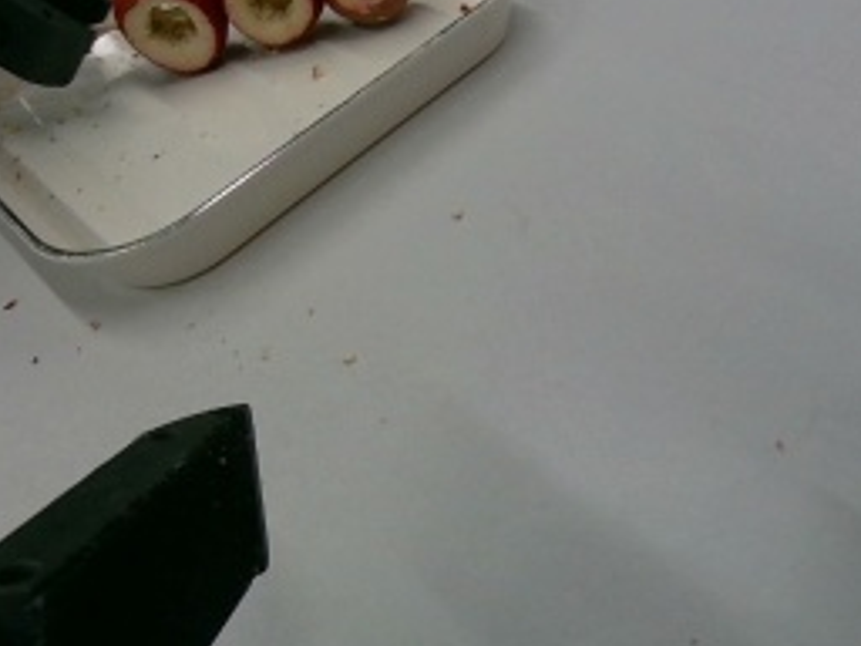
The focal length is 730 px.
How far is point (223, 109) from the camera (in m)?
0.211
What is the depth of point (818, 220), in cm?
15.3
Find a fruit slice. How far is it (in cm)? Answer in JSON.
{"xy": [169, 15], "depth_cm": 21.0}
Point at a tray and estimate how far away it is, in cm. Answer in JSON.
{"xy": [132, 166], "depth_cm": 20.3}
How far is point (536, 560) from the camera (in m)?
0.122
